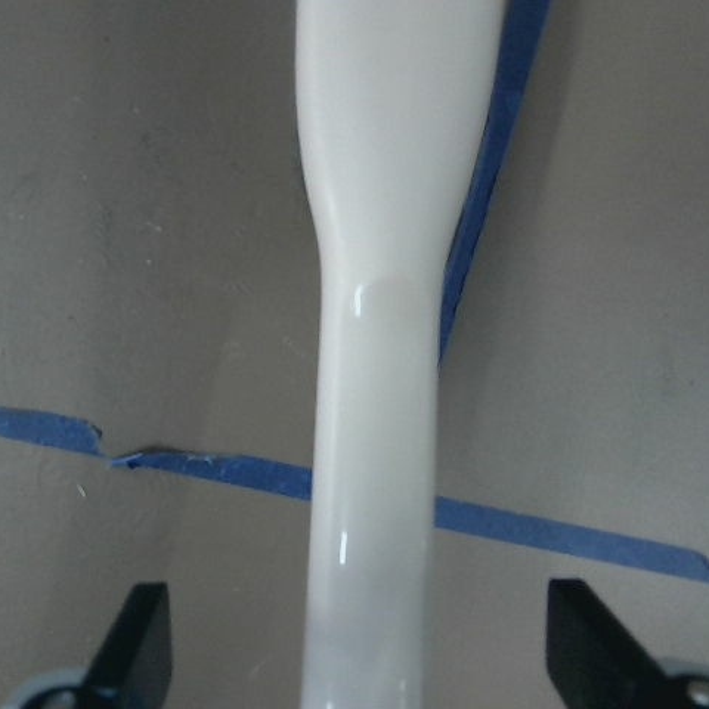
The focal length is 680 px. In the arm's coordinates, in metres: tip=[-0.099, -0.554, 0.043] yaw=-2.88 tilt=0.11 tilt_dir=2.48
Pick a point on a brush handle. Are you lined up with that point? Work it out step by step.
Brush handle: pixel (395, 73)
Going straight down, the gripper lands at: (356, 606)
Offset right in the picture ≈ 0.004 m
Offset up in the picture ≈ 0.115 m
Picture right, in the arm's axes = (cos(yaw), sin(yaw)) = (cos(-2.88), sin(-2.88)) = (-0.966, -0.259)
Picture up, in the arm's axes = (-sin(yaw), cos(yaw)) = (0.259, -0.966)
Move = offset right × picture right + offset up × picture up = 0.004 × (-0.966, -0.259) + 0.115 × (0.259, -0.966) = (0.026, -0.112) m
Goal = tip + move = (-0.099, -0.554) + (0.026, -0.112) = (-0.073, -0.666) m
Length of the move = √(0.026² + (-0.112)²) = 0.115 m
Lined up (within 0.02 m)? 0.115 ≥ 0.02, so no
